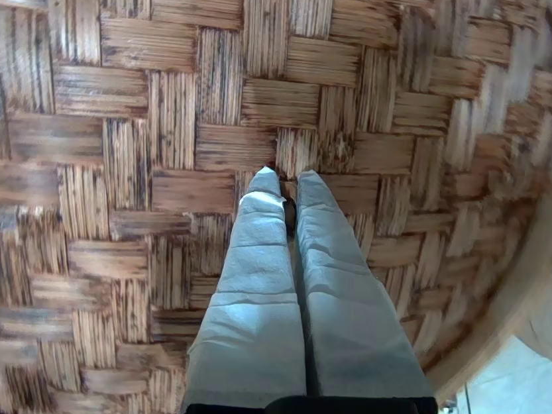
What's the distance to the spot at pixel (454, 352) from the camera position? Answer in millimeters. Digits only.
193
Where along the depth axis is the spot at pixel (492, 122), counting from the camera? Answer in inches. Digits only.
6.6
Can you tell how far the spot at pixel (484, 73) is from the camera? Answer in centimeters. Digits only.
16.0
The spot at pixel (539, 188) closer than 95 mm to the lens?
no
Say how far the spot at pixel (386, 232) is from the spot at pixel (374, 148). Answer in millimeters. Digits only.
34
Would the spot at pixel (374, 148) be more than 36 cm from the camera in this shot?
no
